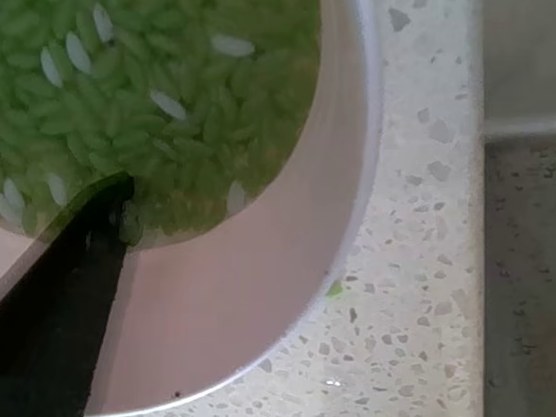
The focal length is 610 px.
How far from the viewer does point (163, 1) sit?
128mm

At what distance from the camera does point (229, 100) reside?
0.431 feet

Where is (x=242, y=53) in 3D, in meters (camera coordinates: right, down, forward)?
(-0.007, -0.032, 0.128)

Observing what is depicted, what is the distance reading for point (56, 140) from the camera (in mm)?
146

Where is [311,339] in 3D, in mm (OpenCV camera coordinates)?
(9, 36, 167)

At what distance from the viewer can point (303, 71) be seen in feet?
0.41

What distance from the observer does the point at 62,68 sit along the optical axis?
13.9 cm

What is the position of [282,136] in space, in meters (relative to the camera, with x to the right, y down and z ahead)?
(0.001, -0.015, 0.130)

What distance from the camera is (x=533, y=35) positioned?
1.008ft

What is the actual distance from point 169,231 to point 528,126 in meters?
0.24

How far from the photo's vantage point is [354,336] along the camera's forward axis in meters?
0.16

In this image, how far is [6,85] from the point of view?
143 mm

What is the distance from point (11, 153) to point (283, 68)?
0.07 m

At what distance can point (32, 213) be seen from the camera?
154 mm

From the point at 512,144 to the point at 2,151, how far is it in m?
0.26
